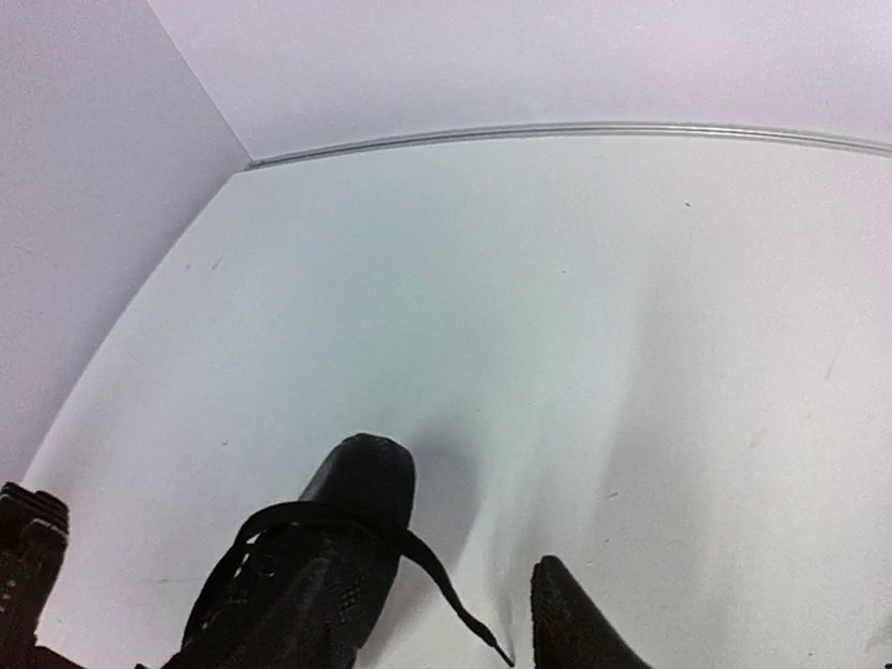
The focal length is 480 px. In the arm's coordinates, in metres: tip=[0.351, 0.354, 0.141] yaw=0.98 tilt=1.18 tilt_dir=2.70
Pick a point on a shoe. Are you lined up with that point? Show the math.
Shoe: at (293, 598)
Going straight down, the gripper lands at: (544, 623)
Error right in the image: about -0.020 m
Error up in the image: about -0.009 m (measured in the arm's xy plane; from this camera angle, the point appears above the landing spot)
Image right, in the arm's axes = (cos(yaw), sin(yaw)) = (cos(0.98), sin(0.98)) = (0.557, 0.830)
Image up, in the arm's axes = (-sin(yaw), cos(yaw)) = (-0.830, 0.557)
Move = error right * image right + error up * image up = -0.020 * (0.557, 0.830) + (-0.009) * (-0.830, 0.557) = (-0.004, -0.022) m
New position = tip + move = (0.351, 0.354) + (-0.004, -0.022) = (0.347, 0.332) m
Length of the move = sqrt((-0.004)^2 + (-0.022)^2) = 0.022 m
Lined up (within 0.02 m)? 0.022 >= 0.02, so no
